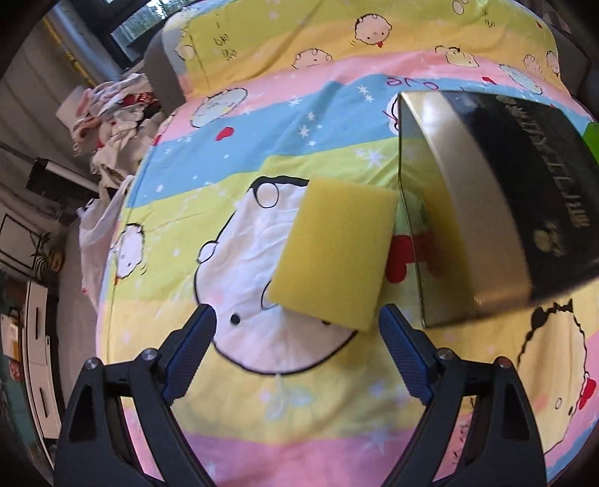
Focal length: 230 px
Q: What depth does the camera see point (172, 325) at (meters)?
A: about 0.168 metres
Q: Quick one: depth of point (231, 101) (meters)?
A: about 0.285 metres
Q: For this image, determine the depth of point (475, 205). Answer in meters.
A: about 0.065 metres
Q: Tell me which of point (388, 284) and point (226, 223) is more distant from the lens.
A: point (226, 223)
